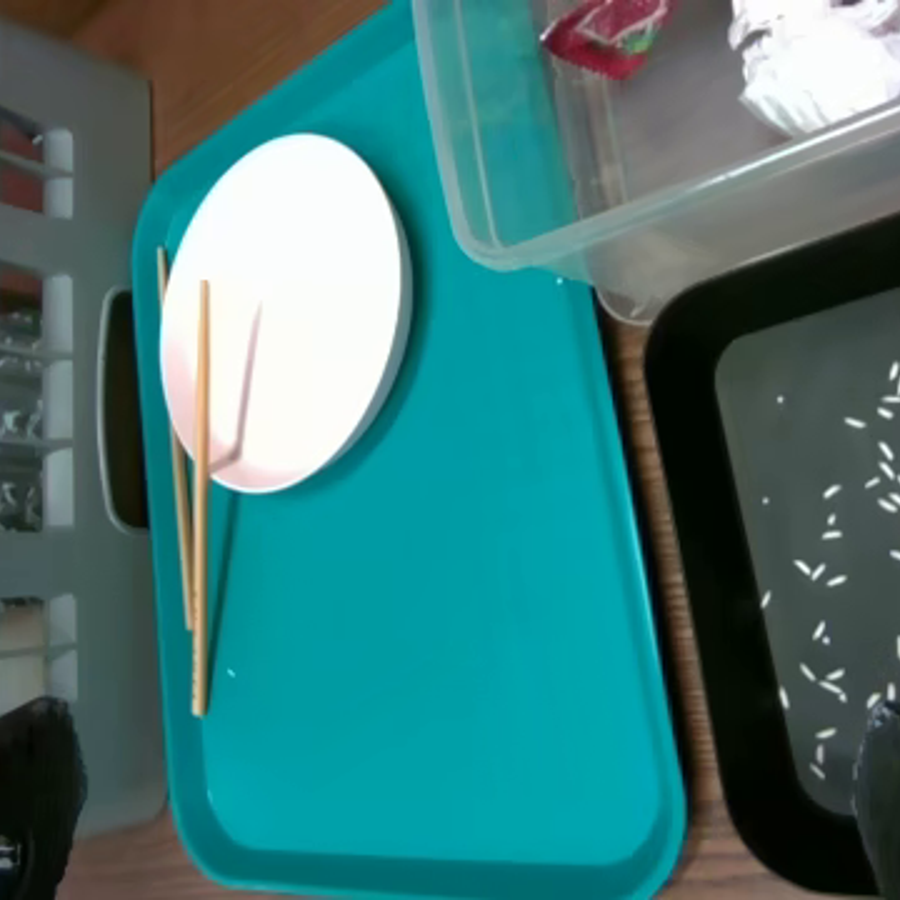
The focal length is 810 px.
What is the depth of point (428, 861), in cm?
35.1
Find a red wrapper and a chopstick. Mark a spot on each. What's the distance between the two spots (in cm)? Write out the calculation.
Red wrapper: pixel (591, 41), depth ≈ 30.1 cm
Chopstick: pixel (203, 341), depth ≈ 45.3 cm
Offset across the image ≈ 21.4 cm
Depth offset = 45.3 − 30.1 = 15.2 cm
Total distance = √(offset across the image² + depth offset²) = √(21.4² + 15.2²) = 26.2 cm
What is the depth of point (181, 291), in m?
0.47
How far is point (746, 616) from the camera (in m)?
0.28
